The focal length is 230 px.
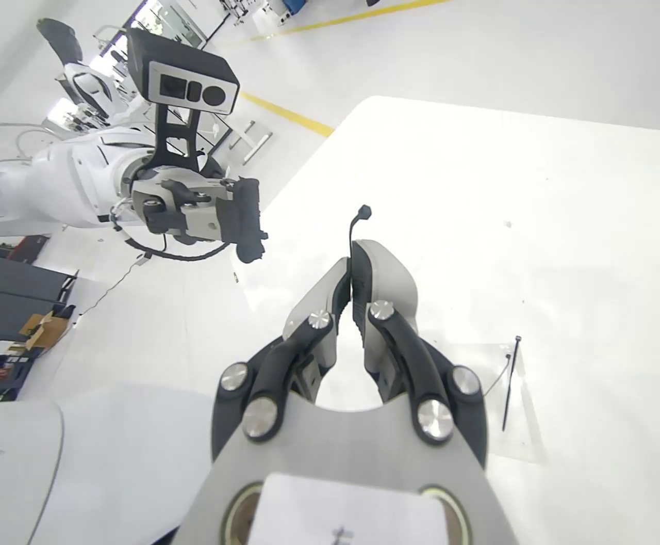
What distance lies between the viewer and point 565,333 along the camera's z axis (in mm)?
238

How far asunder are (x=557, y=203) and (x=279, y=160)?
7.726 ft

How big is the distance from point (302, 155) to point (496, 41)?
5.090ft

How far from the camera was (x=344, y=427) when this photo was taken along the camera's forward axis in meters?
0.057

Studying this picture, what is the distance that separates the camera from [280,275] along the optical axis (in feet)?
1.631

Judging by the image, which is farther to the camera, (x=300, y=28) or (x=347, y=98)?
(x=300, y=28)

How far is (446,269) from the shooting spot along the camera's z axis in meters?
0.327

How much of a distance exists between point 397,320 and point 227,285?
2053mm

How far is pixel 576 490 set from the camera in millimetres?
192

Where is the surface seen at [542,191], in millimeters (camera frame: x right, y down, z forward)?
(258, -85, 307)

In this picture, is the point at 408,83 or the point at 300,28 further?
the point at 300,28

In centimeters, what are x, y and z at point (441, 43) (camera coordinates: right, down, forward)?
(68.1, -157.5, 171.3)

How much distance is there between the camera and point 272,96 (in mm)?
3088

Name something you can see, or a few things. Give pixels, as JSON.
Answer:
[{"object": "thin black plastic zip tie", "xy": [362, 211]}, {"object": "clear plastic sheet", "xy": [525, 439]}]

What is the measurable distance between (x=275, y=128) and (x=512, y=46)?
7.334ft

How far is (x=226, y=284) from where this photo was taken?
6.147 ft

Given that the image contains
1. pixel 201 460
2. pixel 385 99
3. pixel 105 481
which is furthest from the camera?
pixel 385 99

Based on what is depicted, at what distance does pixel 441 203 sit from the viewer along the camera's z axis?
37.6cm
